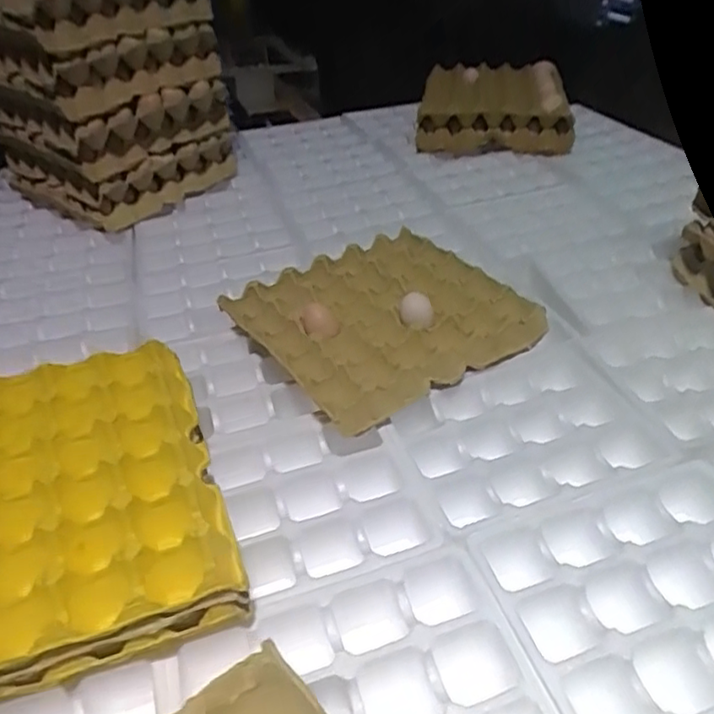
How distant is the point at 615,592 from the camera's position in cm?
47.1

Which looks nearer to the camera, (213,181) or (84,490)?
(84,490)

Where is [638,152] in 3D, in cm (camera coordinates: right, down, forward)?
(56.3, -40.9, 122.9)

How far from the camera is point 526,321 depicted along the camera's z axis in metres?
0.70

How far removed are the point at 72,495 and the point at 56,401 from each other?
115 mm

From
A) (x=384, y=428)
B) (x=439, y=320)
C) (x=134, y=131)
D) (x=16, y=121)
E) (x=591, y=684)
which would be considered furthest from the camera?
(x=16, y=121)

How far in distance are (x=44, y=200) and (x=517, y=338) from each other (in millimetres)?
971

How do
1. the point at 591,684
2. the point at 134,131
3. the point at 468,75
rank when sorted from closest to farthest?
the point at 591,684 < the point at 134,131 < the point at 468,75

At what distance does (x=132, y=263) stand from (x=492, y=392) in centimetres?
59.5

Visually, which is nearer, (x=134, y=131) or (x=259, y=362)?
(x=259, y=362)

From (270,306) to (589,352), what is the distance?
385 millimetres

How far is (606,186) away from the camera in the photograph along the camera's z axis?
108.7 cm

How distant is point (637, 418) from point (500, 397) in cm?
13.7

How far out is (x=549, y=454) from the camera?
1.937 ft

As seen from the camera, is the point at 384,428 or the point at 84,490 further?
the point at 384,428

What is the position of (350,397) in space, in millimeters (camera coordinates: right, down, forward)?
(-6, 40, 606)

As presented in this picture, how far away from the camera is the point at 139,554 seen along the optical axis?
1.438ft

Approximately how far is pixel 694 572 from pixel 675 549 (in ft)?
0.07

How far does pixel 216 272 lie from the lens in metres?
0.91

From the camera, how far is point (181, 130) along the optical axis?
1134 mm

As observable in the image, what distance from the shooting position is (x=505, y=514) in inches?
21.11

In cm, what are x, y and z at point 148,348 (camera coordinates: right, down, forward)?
(-21.1, -0.8, 62.2)

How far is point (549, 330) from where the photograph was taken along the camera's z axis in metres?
0.73
